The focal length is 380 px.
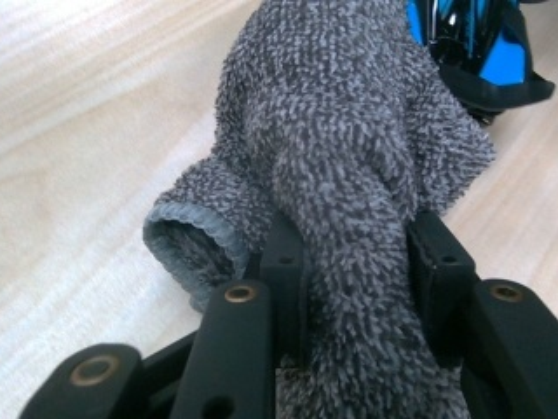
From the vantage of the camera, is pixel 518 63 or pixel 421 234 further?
pixel 518 63

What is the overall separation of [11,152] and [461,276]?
0.133 m

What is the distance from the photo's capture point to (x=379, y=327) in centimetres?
6.7

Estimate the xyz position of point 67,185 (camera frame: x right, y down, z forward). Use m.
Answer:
(-0.065, -0.007, 0.124)

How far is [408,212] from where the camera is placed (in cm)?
8.1

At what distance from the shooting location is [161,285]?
11.8cm

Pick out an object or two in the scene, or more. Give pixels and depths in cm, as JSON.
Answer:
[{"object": "sock", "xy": [339, 131], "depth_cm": 7.7}]

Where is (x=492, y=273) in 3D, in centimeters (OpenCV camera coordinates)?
(8.1, 2.4, 13.6)

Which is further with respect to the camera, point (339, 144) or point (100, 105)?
point (100, 105)

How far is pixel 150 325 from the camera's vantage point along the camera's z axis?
11.4cm

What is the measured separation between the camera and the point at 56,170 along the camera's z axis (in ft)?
0.409

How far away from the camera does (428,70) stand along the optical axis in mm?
95

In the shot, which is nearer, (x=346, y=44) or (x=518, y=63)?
(x=346, y=44)

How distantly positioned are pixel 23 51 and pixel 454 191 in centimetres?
14.6

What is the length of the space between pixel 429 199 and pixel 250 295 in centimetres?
5.1

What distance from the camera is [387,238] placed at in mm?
73

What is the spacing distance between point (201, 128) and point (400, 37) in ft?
0.243

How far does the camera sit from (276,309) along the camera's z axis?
0.232 feet
